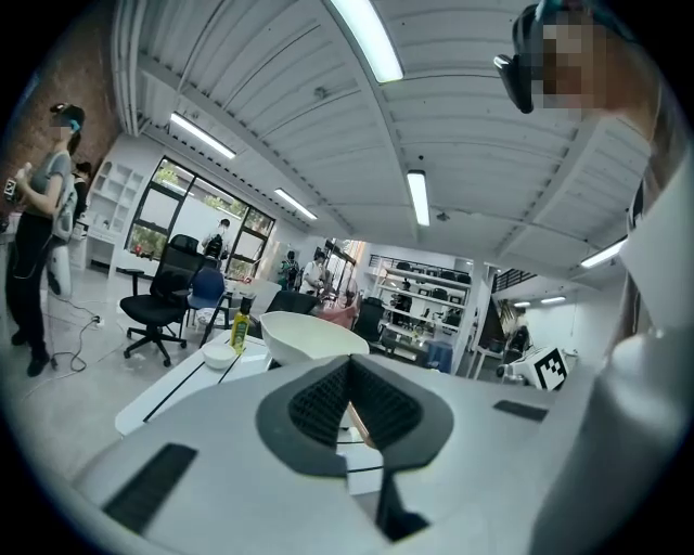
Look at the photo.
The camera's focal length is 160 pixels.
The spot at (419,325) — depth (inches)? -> Estimated at 121.9 inches.
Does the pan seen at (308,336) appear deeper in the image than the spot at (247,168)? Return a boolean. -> false
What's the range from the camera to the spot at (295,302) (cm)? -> 130.3 centimetres.
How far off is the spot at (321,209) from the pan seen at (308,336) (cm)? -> Approximately 352.8 centimetres.
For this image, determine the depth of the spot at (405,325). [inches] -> Roughly 126.3 inches from the viewpoint.
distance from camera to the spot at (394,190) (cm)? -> 242.6 centimetres.
